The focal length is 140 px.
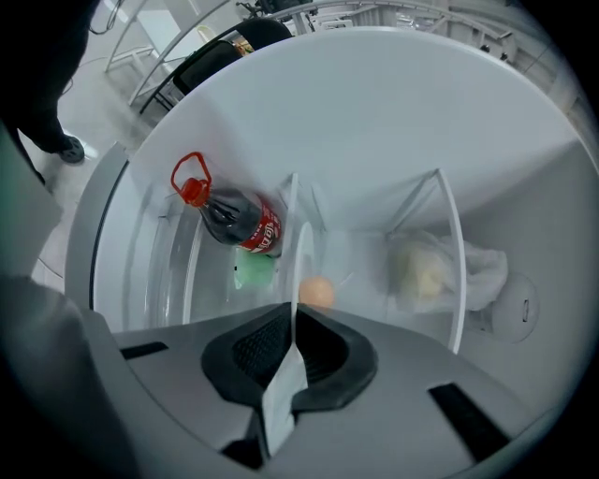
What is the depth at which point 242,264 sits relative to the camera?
0.284 meters

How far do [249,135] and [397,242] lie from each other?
431 millimetres

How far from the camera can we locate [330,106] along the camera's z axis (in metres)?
0.100

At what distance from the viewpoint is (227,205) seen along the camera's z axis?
184 mm

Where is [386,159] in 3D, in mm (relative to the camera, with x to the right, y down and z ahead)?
(108, -97, 148)

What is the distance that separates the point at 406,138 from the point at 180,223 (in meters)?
0.339

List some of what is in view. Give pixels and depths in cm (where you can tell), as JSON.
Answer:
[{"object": "egg", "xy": [317, 291], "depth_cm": 13.8}, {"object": "plate", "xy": [301, 267]}, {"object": "pale bag", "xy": [435, 272]}]

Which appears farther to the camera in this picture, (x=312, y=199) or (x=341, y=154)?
(x=312, y=199)

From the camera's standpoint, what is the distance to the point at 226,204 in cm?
18.2

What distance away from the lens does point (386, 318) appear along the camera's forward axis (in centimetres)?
32.7

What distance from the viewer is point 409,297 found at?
0.246 meters

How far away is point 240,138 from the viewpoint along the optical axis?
140mm

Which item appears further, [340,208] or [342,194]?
[340,208]

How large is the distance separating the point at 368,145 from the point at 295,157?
0.089 metres

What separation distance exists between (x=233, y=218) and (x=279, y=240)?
0.116 m

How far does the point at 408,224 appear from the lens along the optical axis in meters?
0.303

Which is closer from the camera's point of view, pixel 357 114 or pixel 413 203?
pixel 357 114

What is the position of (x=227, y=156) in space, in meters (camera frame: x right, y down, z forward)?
(-0.098, -0.110, 0.167)
